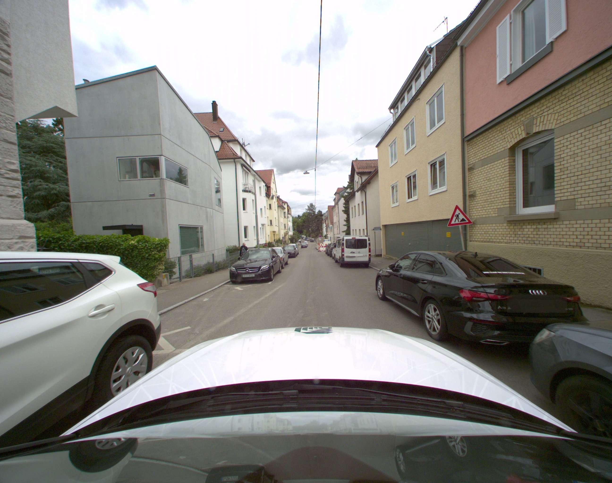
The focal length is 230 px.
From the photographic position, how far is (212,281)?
33.5 feet

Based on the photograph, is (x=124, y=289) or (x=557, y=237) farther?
(x=557, y=237)

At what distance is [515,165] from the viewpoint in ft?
21.4

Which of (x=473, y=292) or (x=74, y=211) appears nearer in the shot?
(x=473, y=292)

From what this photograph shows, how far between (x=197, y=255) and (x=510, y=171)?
1489cm

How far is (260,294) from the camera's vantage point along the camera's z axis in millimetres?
7330

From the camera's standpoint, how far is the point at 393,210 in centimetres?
1578

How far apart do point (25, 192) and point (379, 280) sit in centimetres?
818

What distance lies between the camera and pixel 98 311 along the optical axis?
199cm

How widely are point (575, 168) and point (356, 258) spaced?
1005 centimetres

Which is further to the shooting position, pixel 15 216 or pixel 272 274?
pixel 272 274

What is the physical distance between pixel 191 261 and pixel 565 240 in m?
15.0

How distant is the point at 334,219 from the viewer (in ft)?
186

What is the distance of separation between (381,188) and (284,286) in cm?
1309

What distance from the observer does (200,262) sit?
14186 millimetres

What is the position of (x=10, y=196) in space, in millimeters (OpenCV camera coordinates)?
(-5728, -834, 4379)

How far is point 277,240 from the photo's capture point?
50.9 meters

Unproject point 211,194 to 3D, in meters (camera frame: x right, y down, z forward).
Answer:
(-7.05, -3.21, 16.39)

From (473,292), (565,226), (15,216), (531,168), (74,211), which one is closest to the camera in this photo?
(473,292)

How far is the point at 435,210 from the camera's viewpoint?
412 inches

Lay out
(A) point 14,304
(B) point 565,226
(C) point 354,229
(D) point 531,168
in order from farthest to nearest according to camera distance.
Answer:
(C) point 354,229 > (D) point 531,168 > (B) point 565,226 > (A) point 14,304

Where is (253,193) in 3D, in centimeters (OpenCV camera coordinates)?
(-684, -562, 2761)

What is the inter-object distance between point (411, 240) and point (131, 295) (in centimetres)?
1384
